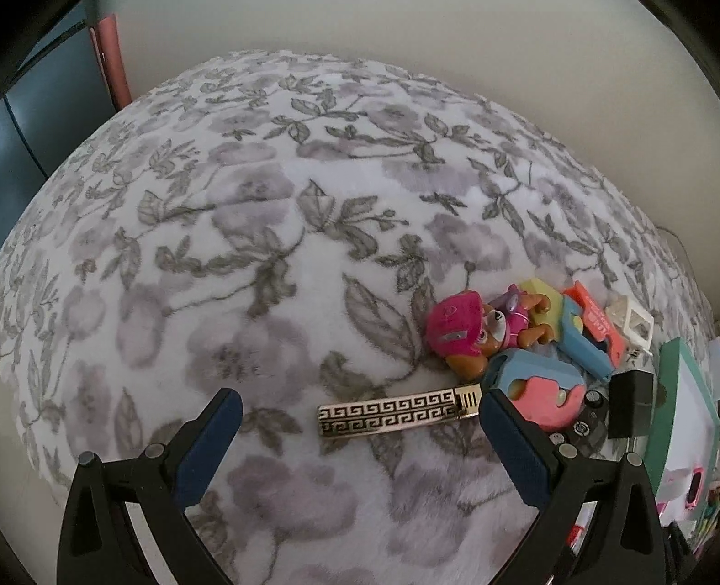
**Tell me how far into the scene the gold patterned clip at (397, 413) sits, measured from the camera. (in m)**
Roughly 0.116 meters.

**checking depth order, pixel (343, 390) or pixel (493, 92) nearer the camera?**
Pixel (343, 390).

**Range to the pink-and-blue toy at (541, 392), in m?**
Roughly 0.118 meters.

**How far back from the lens is pixel (175, 313), in m?**
Roughly 0.145 meters.

**What's the depth of pixel (338, 348) in this frame, in m?**
Roughly 0.146 meters.

**Judge whether pixel (439, 276) lies more than 0.3 meters away from the camera. True or false?**
False.

